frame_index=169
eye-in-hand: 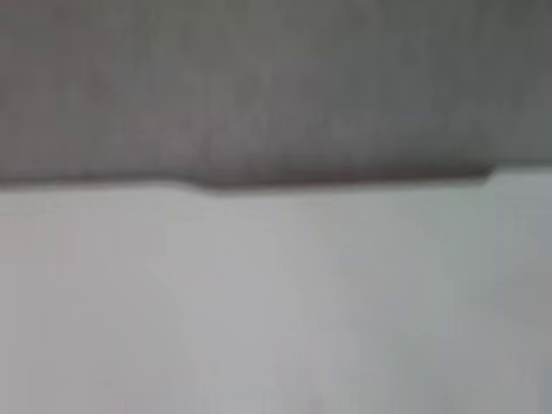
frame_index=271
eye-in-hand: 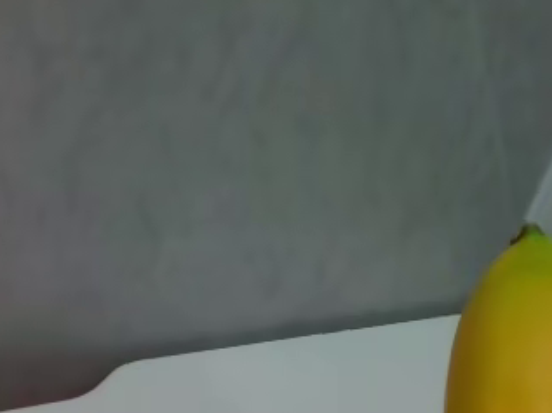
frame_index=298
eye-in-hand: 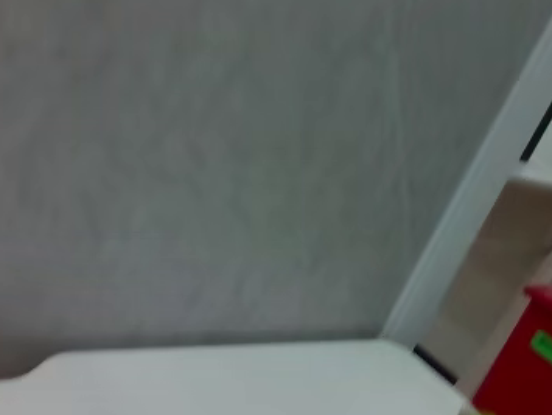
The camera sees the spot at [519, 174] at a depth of 205.5 cm.
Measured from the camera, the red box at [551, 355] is 164.8 cm away.
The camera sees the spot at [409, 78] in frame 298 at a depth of 68.6 cm.
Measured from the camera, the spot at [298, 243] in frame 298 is 70.7 cm away.
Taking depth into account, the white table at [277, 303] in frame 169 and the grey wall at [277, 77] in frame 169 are 21.2 cm apart.
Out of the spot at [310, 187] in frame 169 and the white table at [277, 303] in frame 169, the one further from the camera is the spot at [310, 187] in frame 169.
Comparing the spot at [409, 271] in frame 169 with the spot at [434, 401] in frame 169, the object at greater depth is the spot at [409, 271] in frame 169.
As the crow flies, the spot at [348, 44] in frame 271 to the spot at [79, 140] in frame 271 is 17.1 cm.
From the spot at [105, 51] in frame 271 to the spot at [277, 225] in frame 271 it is 18.5 cm.
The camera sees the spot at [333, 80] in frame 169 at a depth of 48.8 cm.
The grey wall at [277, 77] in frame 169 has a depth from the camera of 46.9 cm.
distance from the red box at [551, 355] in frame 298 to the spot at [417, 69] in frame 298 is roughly 109.1 cm
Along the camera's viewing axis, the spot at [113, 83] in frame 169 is 43.1 cm out.
